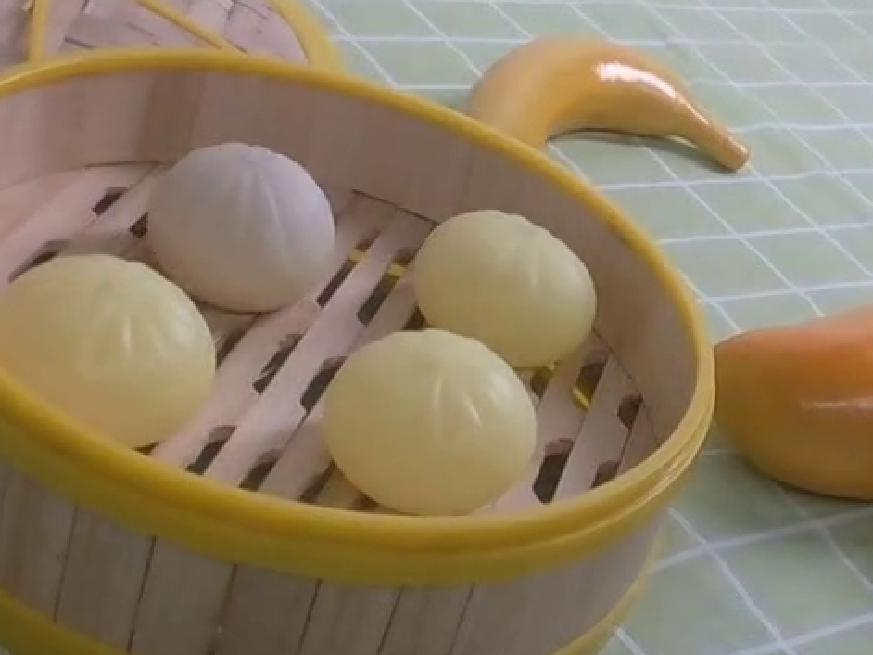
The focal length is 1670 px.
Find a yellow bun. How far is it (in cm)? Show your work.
Location: (93, 329)
Opposite edges: (20, 276), (195, 410)
Size in the image = sqrt((195 - 20)^2 + (410 - 276)^2) = 220 px
Physical size: about 5.3 cm
Distance = focal length * physical size / size in the image = 1670 * 5.3 / 220 = 40.2 cm
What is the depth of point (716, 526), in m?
0.529
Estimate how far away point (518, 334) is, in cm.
49.4
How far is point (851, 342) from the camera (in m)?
0.549
